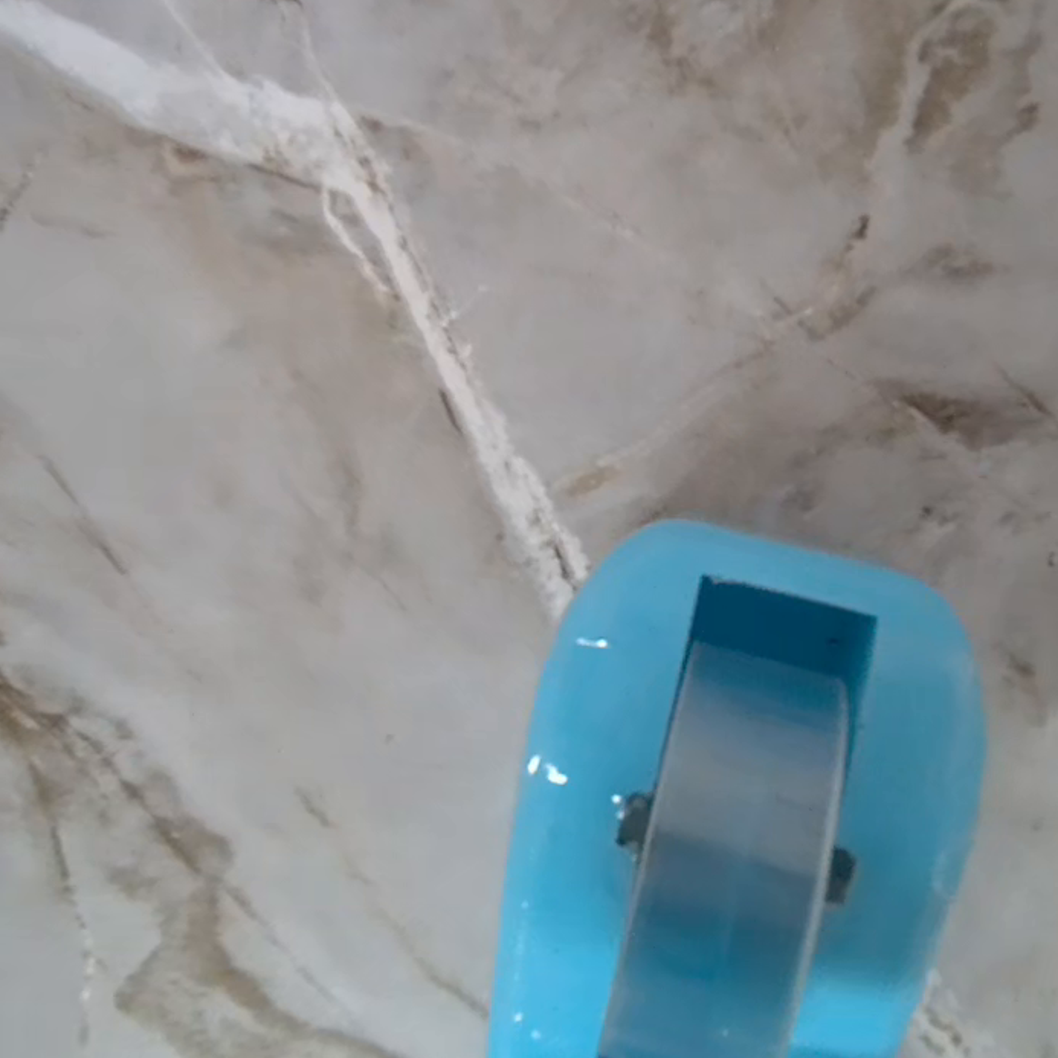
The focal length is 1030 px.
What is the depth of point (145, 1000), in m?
0.17
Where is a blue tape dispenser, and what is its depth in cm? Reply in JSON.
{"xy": [756, 730], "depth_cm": 11.3}
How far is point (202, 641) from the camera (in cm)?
16.7
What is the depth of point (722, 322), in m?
0.16
